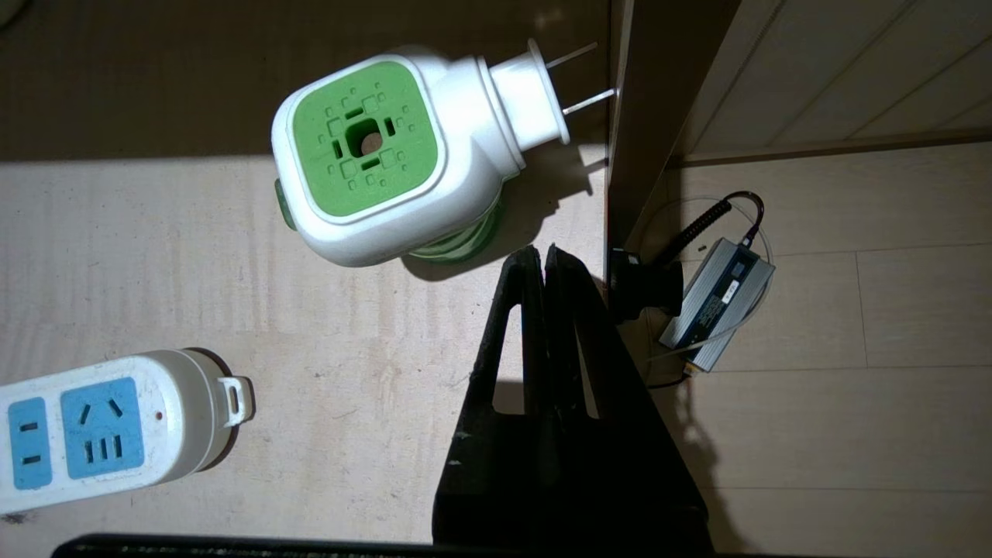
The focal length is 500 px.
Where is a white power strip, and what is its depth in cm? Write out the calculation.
Position in the image: (115, 425)
Endpoints: (107, 362), (132, 488)
Apparent size = sqrt((132 - 107)^2 + (488 - 362)^2) = 128 px
Real size: about 4.9 cm
Distance from the camera = focal length * real size / apparent size = 500 * 4.9 / 128 = 19.1 cm
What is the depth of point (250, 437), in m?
0.212
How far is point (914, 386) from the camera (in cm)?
85.4
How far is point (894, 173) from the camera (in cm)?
87.7
